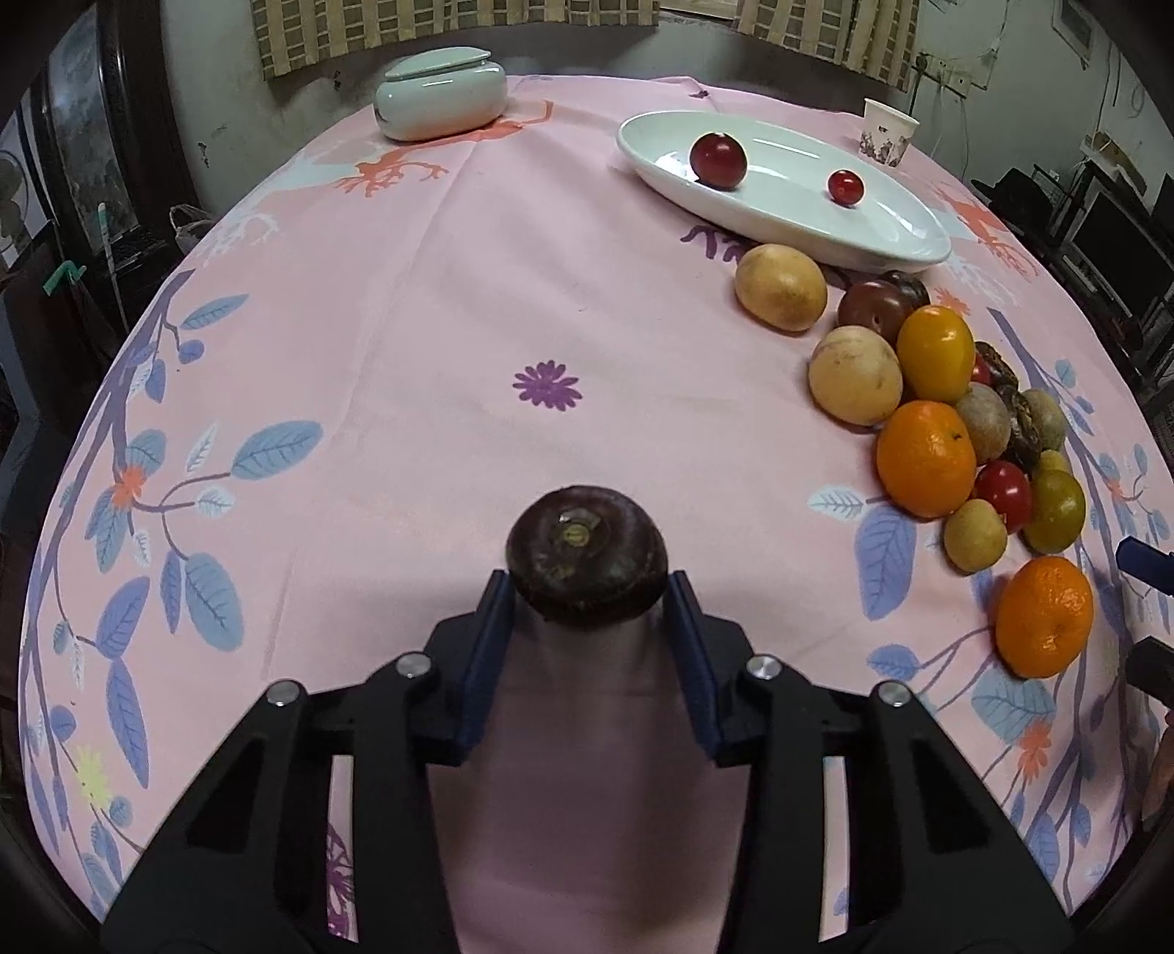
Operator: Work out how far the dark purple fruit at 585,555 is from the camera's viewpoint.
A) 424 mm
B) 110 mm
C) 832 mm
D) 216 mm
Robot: B)
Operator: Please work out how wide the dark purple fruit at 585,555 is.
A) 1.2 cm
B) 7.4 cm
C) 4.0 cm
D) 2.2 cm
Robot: C)
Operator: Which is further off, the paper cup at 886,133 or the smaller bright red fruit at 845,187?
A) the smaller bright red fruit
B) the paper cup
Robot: B)
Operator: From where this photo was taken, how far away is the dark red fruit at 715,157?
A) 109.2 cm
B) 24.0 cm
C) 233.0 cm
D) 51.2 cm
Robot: B)
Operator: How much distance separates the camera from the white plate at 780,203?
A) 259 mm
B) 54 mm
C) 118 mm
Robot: A)
